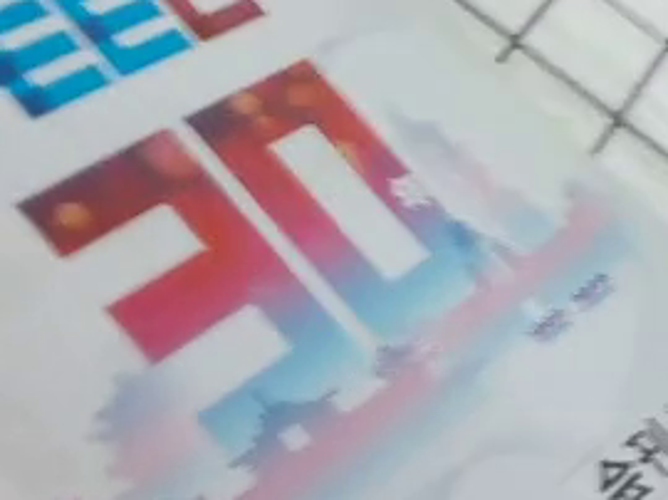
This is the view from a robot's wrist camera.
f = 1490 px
Give me the depth of the surface at (231, 149).
41.0 cm.
Which sits in front relative to the camera, the surface at (13, 313) or the surface at (602, 179)?
The surface at (13, 313).
I'd like to know the distance between the surface at (70, 315) and the surface at (13, 313).
1.3 cm.
please estimate depth for the surface at (70, 315)
36.7 cm.
What distance is the surface at (419, 397) from the camera at?
38.7 cm.
